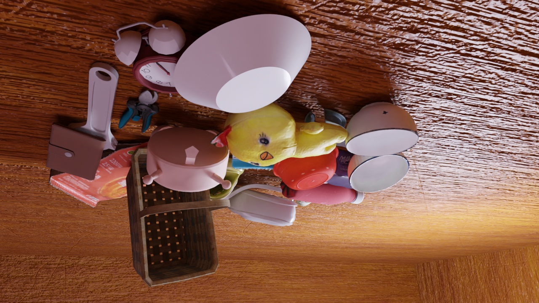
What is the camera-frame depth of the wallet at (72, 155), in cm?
68.3
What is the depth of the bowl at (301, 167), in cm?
72.4
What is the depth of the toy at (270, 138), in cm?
60.5
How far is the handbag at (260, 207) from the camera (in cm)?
101.9
